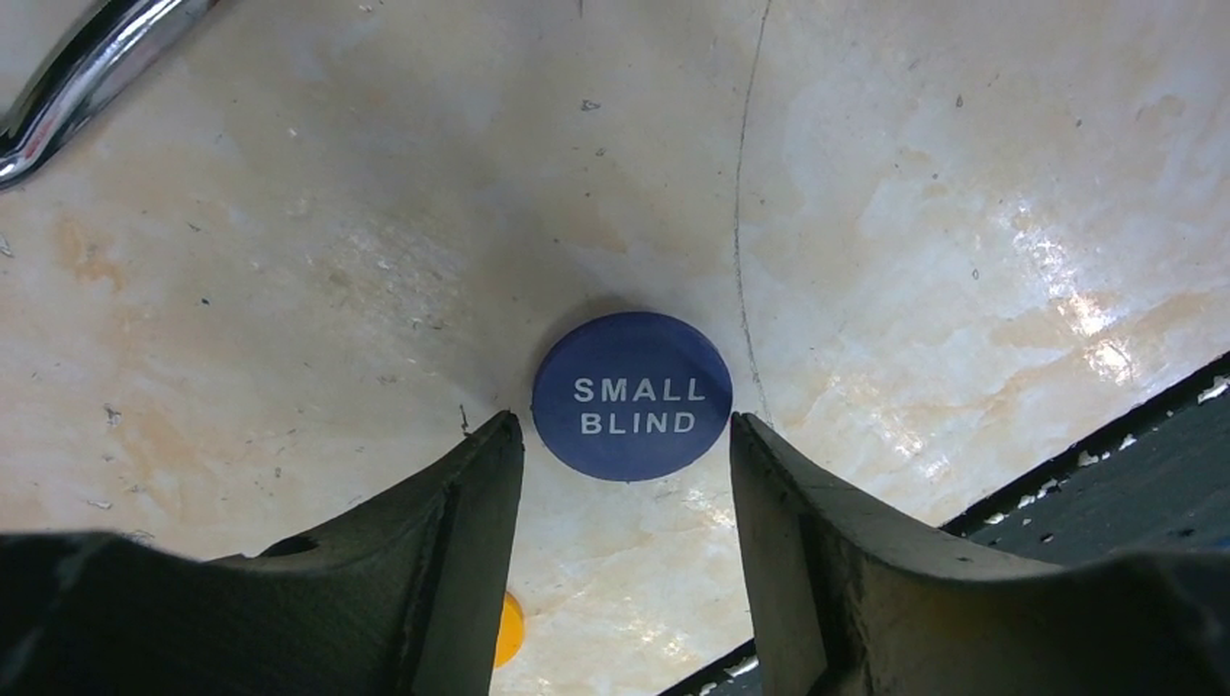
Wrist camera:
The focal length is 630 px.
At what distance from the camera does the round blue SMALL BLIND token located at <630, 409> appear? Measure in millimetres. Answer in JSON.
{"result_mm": 144}
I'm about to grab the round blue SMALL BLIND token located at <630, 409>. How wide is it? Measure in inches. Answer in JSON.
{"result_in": 1.8}
